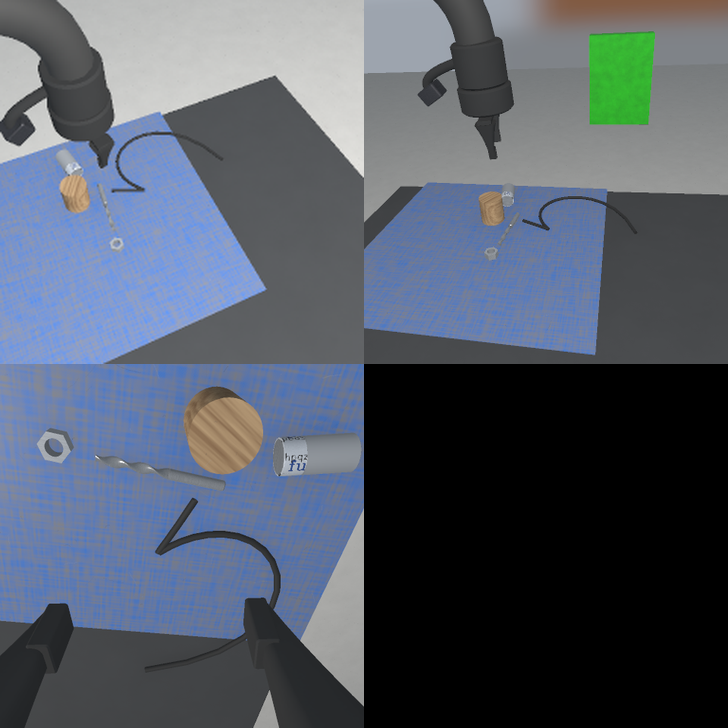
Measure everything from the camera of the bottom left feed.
How far does the battery @ (316, 454) lie from the point of view of this shot? Report lengths in inches. -> Around 8.6 inches.
Say the depth of the nut @ (49, 451). Report lengths in inches. -> Roughly 9.0 inches from the viewpoint.
quick check: the cylinder @ (222, 430) or the spot at pixel (227, 539) closer to cam? -> The cylinder @ (222, 430), by the look of it.
What's the range from the camera to the spot at pixel (248, 453)? Report lengths in inches. -> Roughly 7.6 inches from the viewpoint.
Checking: how far is the spot at pixel (316, 630) from my camera right now? Report lengths in inches. -> The camera is 48.4 inches from the spot at pixel (316, 630).
So which is further, the spot at pixel (196, 418) or the spot at pixel (237, 630)? -> The spot at pixel (237, 630).
I'm checking: the spot at pixel (78, 398) further than 6.3 inches from the camera? Return a boolean. -> true
Checking: how far is the spot at pixel (227, 501) from my camera right now? Report lengths in inches. -> Its depth is about 10.2 inches.
